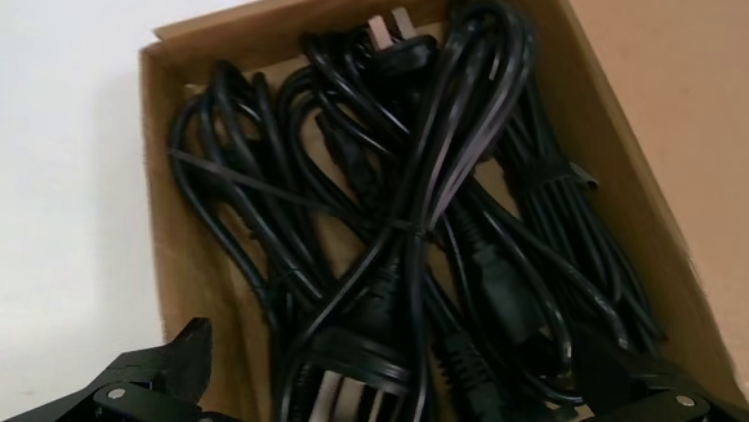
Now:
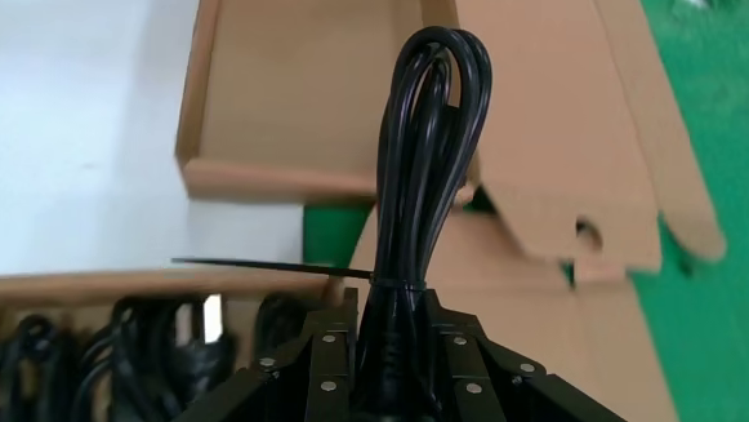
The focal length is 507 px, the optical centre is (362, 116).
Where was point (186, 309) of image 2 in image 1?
[376, 18]
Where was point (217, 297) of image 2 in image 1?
[401, 7]
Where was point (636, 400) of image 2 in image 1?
out of view
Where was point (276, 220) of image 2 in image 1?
out of view
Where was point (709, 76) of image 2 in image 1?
out of view
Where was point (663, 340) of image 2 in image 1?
out of view
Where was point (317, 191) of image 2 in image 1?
out of view
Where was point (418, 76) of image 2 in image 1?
moved
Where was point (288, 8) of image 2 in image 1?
out of view
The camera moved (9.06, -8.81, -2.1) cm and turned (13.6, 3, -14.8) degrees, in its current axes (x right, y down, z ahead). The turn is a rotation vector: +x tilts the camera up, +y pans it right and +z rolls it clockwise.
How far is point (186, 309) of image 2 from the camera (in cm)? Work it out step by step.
Match in image 1: (376, 18)
Lens distortion: small
Corrected for the turn = (376, 18) rotated by (-13.6, -3, 14.8) degrees = (358, 142)
Shift in x = 358 - 186 = 172 px
Pixels from centre = 358 - 362 = -4 px
Depth = (focal length × move right - pixels from centre × move ahead) / shift = (507 × 9.06 - (-4) × (-2.1)) / 172 = (4593.42 - 8.4) / 172 = 4585.02 / 172 = 26.7 cm
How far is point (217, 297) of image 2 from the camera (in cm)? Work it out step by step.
Match in image 1: (401, 7)
Lens distortion: small
Corrected for the turn = (401, 7) rotated by (-13.6, -3, 14.8) degrees = (385, 138)
Shift in x = 385 - 217 = 168 px
Pixels from centre = 385 - 362 = 23 px
Depth = (focal length × move right - pixels from centre × move ahead) / shift = (507 × 9.06 - 23 × (-2.1)) / 168 = (4593.42 - (-48.3)) / 168 = 4641.72 / 168 = 27.6 cm
